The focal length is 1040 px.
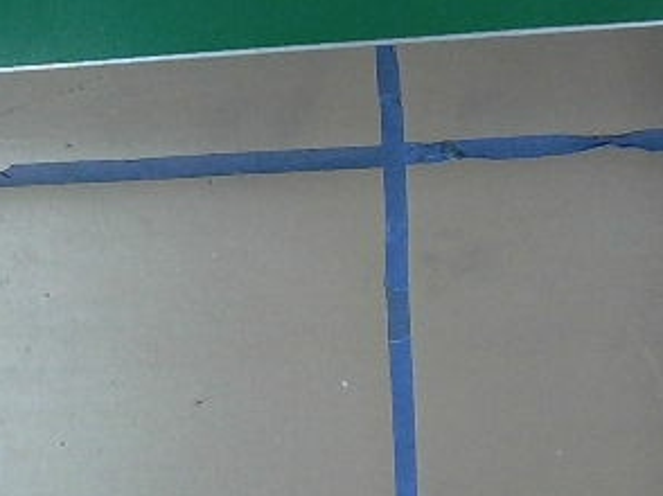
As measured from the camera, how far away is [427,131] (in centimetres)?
46.7

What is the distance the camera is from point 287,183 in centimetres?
46.9

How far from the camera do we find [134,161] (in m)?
0.47

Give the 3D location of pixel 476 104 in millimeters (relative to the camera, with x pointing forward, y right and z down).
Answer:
(466, 64, -63)

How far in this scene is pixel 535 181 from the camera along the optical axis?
0.47 m

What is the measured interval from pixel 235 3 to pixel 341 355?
176mm

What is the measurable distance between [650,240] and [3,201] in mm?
291

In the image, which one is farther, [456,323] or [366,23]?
[456,323]

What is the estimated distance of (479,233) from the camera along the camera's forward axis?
476mm

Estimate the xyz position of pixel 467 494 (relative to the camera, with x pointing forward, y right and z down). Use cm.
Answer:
(49.5, 6.1, 11.2)

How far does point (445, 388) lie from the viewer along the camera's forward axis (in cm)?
48.7

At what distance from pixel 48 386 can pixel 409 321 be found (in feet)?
0.56

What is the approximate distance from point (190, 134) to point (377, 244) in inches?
3.85

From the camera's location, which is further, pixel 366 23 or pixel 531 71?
pixel 531 71

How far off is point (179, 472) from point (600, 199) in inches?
8.97

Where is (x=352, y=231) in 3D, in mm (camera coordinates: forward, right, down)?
(474, 9, -8)

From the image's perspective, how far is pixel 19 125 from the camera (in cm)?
46.0

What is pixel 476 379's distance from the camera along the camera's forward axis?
486 mm

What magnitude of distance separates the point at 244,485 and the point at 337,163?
15.6cm

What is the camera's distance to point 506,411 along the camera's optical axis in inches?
19.26

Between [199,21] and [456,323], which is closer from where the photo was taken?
[199,21]
